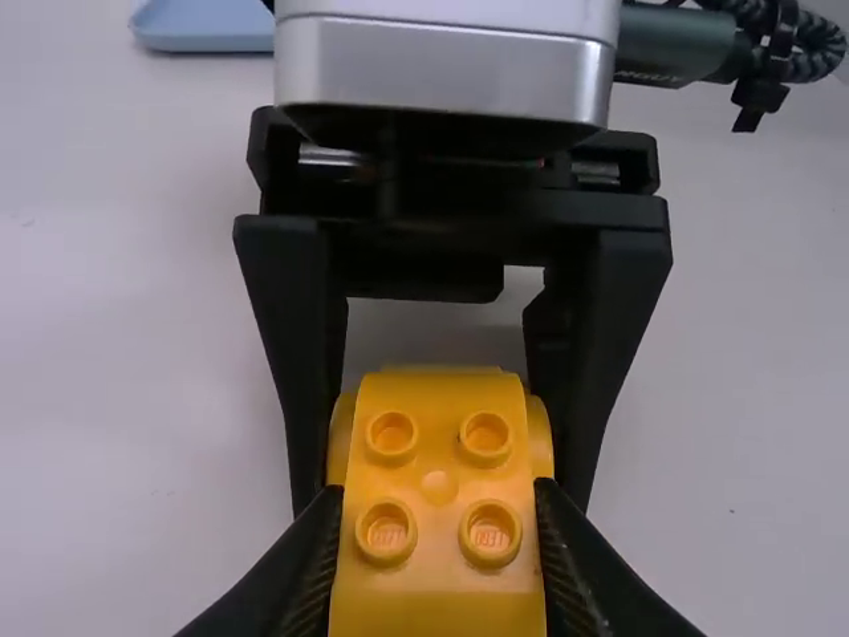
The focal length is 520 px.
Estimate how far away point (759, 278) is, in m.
0.219
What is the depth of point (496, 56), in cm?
6.8
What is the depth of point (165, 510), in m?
0.146
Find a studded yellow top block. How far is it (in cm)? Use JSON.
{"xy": [438, 589], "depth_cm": 7.7}
